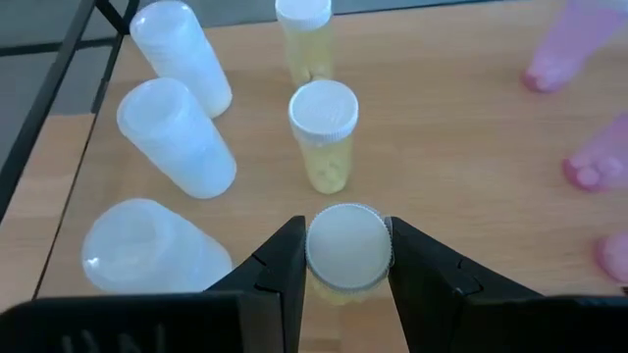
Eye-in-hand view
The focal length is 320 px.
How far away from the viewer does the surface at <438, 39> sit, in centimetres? 21.5
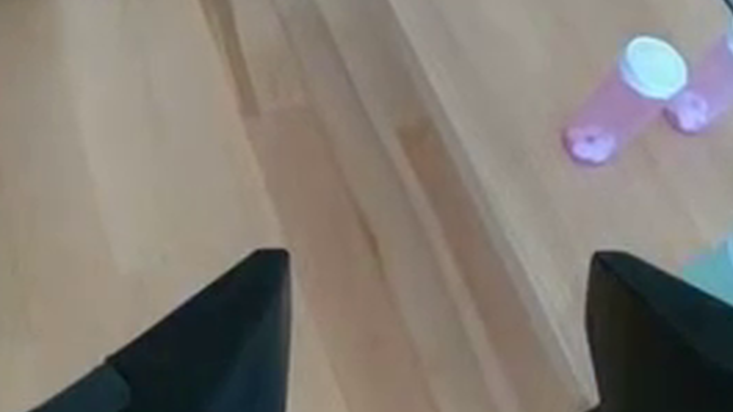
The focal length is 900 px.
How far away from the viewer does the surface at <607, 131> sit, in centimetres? 38.5
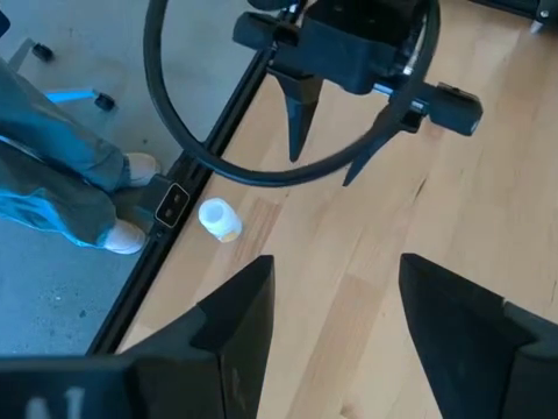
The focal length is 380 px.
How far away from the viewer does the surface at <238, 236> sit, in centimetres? 43.9
